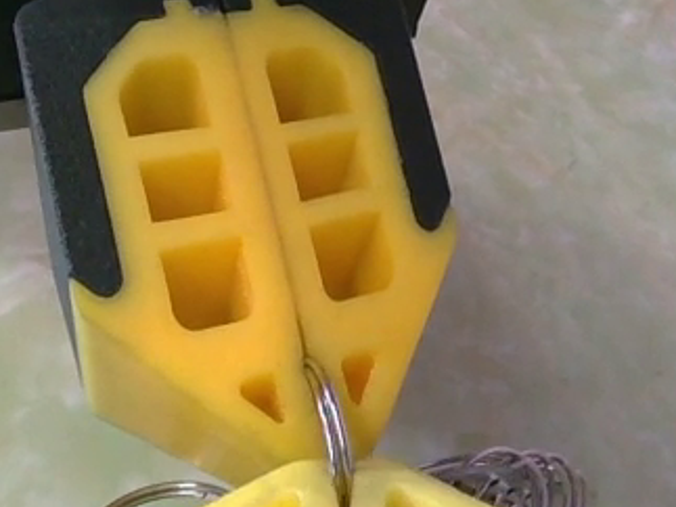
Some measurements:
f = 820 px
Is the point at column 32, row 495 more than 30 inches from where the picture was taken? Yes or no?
no

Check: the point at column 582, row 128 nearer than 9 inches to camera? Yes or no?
no

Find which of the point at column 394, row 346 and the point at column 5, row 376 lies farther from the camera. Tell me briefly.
That would be the point at column 5, row 376.

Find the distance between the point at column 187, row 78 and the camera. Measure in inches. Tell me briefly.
About 4.1 inches.

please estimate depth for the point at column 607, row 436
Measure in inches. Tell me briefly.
13.7 inches, roughly.

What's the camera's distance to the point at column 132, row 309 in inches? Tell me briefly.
Looks like 3.7 inches.

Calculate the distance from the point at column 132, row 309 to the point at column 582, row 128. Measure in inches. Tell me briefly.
That's roughly 16.2 inches.

